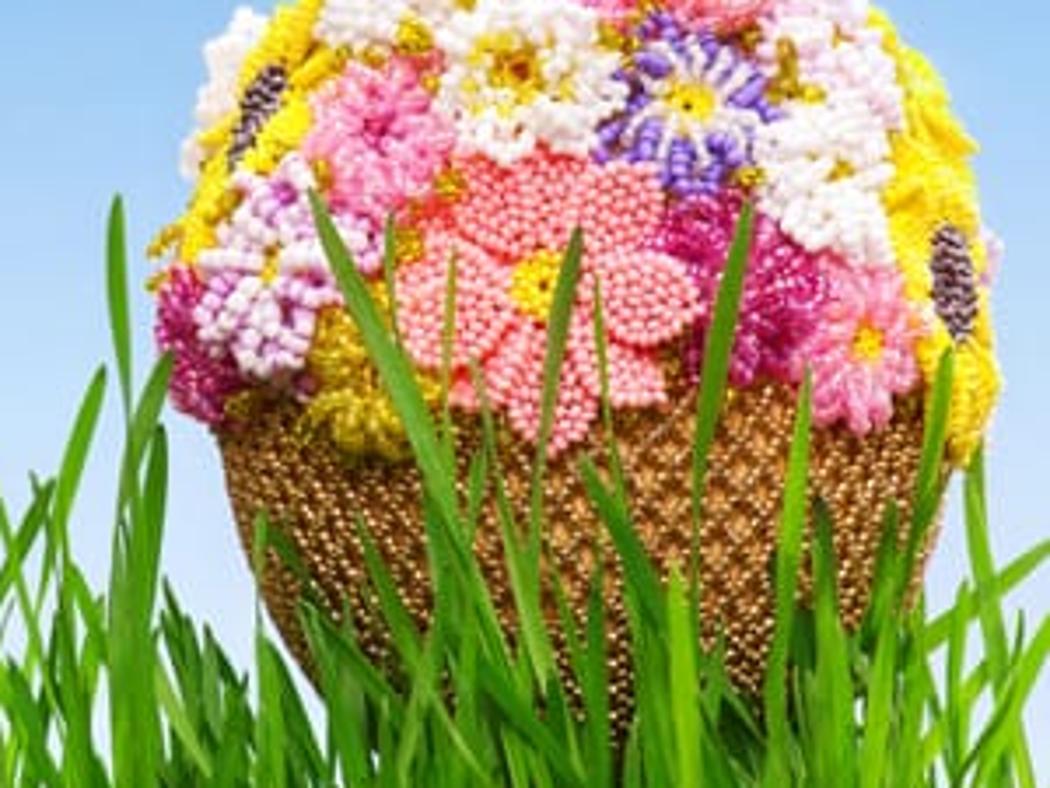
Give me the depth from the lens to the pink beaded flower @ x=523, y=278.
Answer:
Roughly 448 mm from the viewpoint.
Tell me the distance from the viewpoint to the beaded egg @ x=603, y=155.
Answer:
Estimated at 451 mm.
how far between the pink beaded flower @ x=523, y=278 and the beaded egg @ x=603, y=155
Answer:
Estimated: 17 mm.
